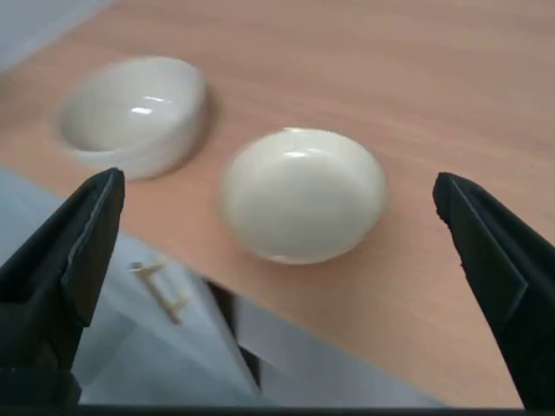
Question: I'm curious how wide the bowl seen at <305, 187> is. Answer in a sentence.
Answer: In reality, the bowl seen at <305, 187> is 0.133 m wide.

